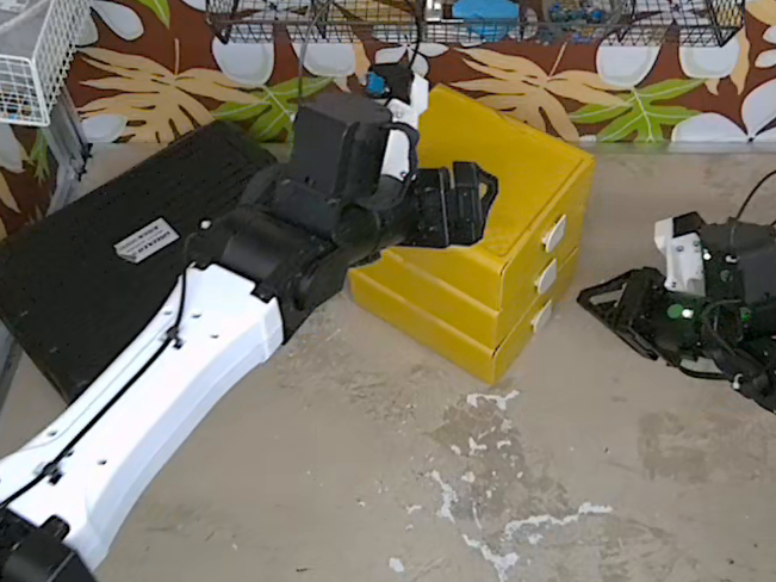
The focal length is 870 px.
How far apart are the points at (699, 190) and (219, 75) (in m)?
0.675
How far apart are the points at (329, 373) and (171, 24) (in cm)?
48.8
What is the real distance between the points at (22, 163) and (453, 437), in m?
0.677
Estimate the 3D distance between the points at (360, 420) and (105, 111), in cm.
59.3
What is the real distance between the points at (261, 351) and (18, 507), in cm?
16.1
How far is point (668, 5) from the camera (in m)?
1.108
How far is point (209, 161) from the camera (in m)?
1.128
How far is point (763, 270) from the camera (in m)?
0.735
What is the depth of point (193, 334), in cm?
51.5
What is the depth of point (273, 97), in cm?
121.1
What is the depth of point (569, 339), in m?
1.033
